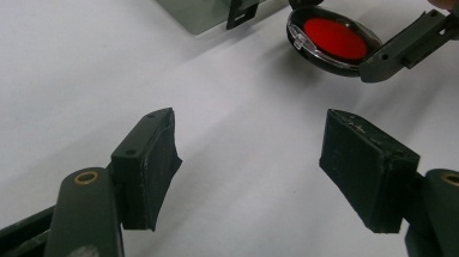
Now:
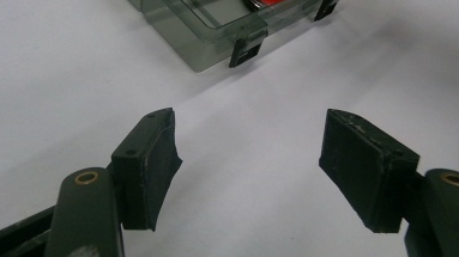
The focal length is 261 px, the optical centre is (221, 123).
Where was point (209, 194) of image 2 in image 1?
[211, 150]
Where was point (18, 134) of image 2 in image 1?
[19, 96]
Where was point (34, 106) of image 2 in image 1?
[33, 71]
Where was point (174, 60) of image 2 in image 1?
[171, 25]
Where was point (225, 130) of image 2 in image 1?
[226, 90]
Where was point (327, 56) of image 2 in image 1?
hidden
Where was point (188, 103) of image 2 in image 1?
[187, 65]
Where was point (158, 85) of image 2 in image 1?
[156, 49]
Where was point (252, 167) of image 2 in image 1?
[254, 125]
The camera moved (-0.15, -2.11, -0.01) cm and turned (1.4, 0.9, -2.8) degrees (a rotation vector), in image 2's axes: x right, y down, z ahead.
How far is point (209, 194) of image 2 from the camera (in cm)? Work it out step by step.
Match in image 1: (211, 150)
Lens distortion: small
Corrected for the turn = (211, 150) rotated by (-1.4, -0.9, 2.8) degrees = (205, 156)
Disparity in y = 156 − 194 = -38 px
Pixels from centre = 156 − 123 = 33 px
Depth = (focal length × move down − pixels from centre × move ahead) / disparity = (261 × (-2.11) − 33 × (-0.01)) / (-38) = (-550.71 − (-0.33)) / (-38) = -550.38 / (-38) = 14.5 cm
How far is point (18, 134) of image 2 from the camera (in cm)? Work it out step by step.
Match in image 1: (19, 96)
Lens distortion: small
Corrected for the turn = (19, 96) rotated by (-1.4, -0.9, 2.8) degrees = (14, 92)
Disparity in y = 92 − 134 = -42 px
Pixels from centre = 92 − 123 = -31 px
Depth = (focal length × move down − pixels from centre × move ahead) / disparity = (261 × (-2.11) − (-31) × (-0.01)) / (-42) = (-550.71 − 0.31) / (-42) = -551.02 / (-42) = 13.1 cm
